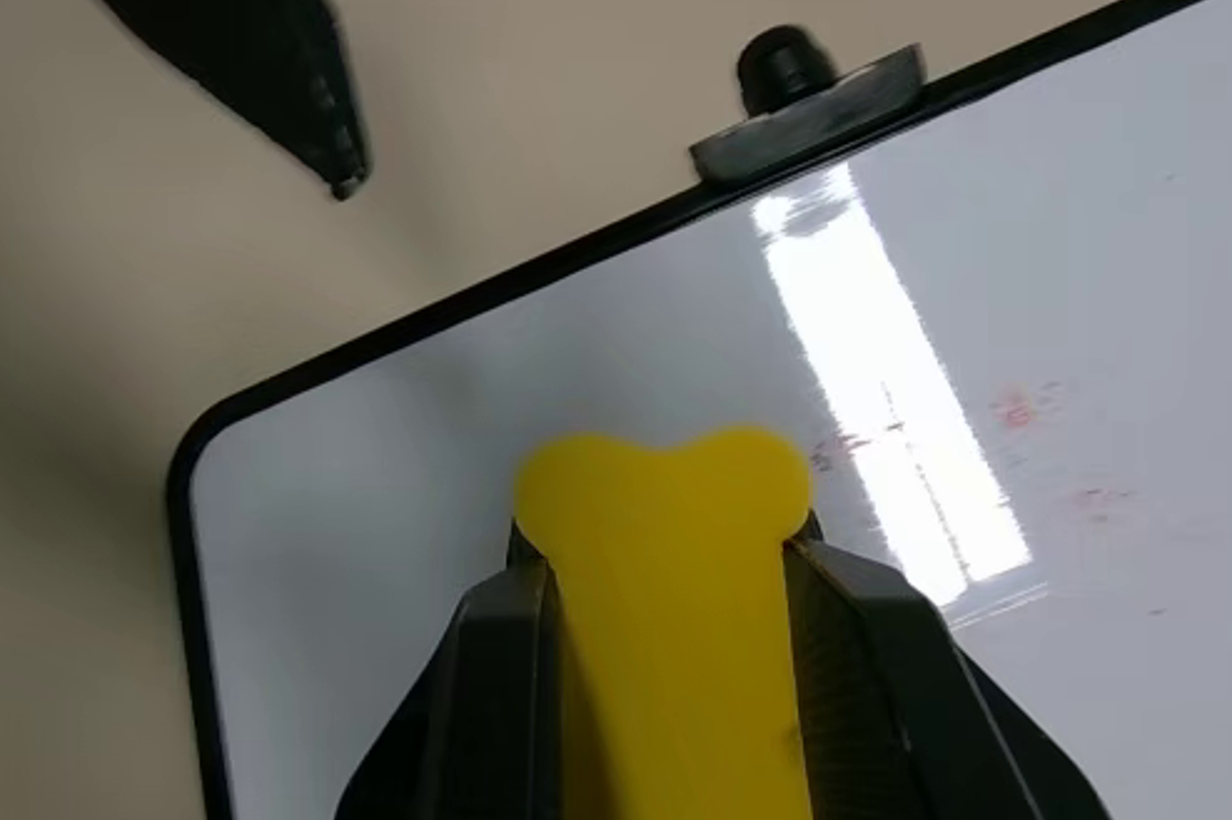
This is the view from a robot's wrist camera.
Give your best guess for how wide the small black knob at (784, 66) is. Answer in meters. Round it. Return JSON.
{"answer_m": 0.01}

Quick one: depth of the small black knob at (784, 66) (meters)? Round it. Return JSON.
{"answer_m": 0.13}

